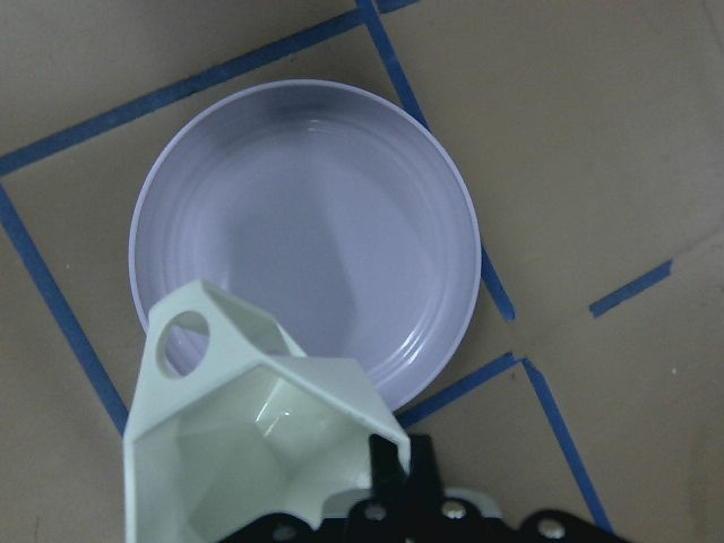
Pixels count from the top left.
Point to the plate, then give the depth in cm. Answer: (x=318, y=214), 32 centimetres
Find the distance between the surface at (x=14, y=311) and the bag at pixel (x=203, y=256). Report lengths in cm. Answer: No bag in this image
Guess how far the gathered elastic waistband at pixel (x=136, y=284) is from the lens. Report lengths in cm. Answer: Gathered elastic waistband not found
